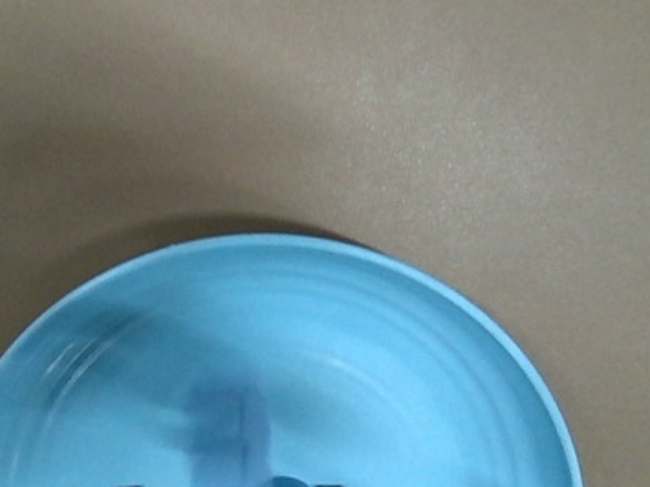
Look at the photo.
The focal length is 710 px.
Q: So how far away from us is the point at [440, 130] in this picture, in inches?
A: about 8.8 inches
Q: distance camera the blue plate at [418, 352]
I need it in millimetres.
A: about 223 millimetres
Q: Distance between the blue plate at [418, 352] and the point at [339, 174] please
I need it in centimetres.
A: about 6.1 centimetres
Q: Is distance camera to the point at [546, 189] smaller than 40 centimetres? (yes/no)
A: yes
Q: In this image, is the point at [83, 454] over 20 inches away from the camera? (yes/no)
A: no
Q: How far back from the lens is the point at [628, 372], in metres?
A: about 0.241 metres
